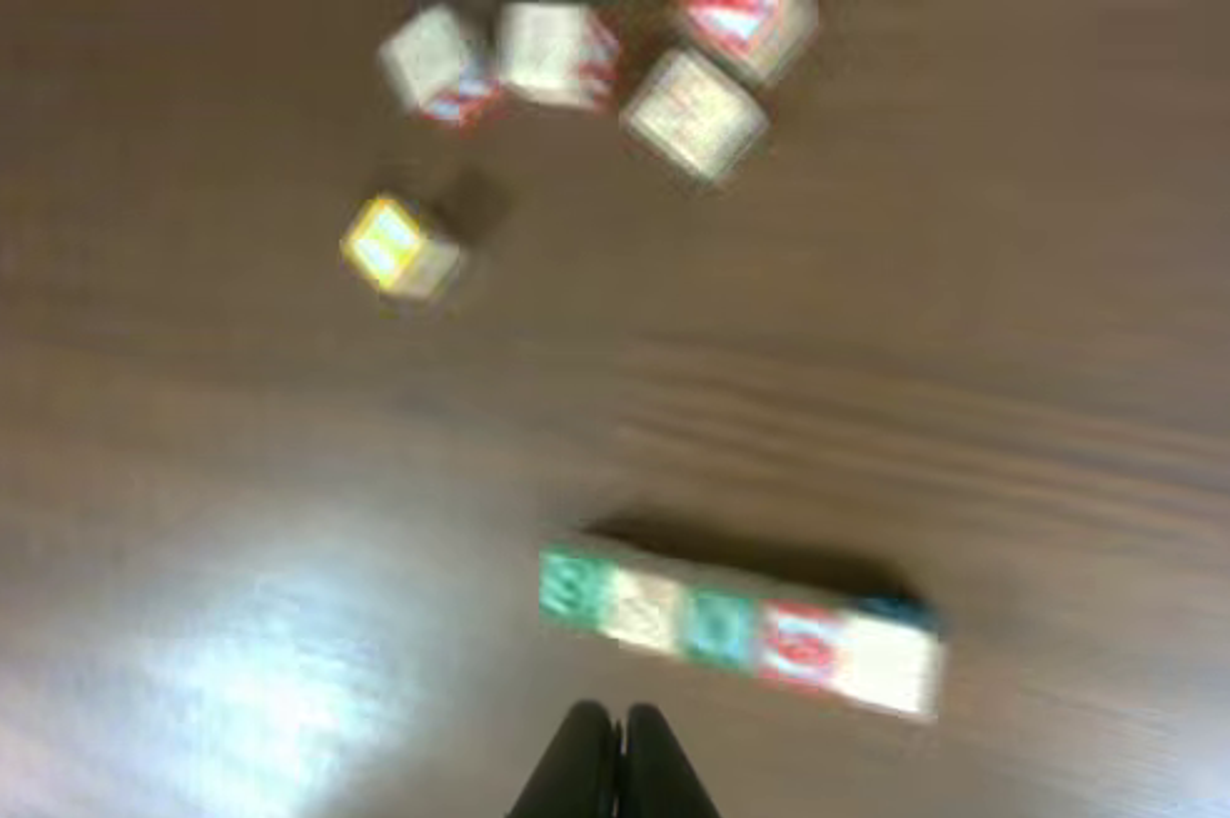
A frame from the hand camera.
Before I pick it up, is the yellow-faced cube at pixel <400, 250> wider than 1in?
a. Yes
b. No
a. Yes
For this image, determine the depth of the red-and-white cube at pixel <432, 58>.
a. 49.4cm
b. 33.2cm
b. 33.2cm
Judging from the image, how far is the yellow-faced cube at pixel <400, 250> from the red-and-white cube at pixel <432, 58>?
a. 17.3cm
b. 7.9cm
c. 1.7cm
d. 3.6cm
b. 7.9cm
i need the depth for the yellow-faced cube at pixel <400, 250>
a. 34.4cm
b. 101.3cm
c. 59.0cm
a. 34.4cm
